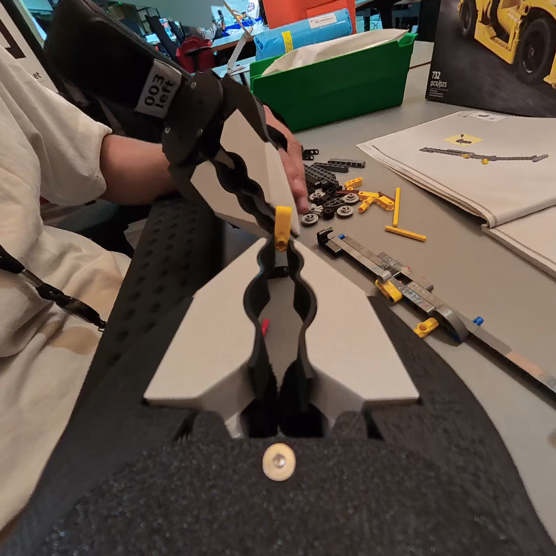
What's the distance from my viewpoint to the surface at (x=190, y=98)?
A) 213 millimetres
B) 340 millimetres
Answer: A
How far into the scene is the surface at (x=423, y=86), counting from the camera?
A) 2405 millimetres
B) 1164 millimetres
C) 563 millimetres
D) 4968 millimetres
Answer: C
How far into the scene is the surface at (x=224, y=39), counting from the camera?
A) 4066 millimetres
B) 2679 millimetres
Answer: B
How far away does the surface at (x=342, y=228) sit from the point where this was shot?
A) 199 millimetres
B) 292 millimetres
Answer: B
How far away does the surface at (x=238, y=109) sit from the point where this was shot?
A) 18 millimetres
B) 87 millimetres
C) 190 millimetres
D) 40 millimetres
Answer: C
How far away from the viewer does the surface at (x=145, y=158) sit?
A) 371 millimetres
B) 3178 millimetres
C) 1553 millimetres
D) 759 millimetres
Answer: A
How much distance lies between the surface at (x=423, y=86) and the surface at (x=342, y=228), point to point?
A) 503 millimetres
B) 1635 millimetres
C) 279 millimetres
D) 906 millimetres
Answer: A
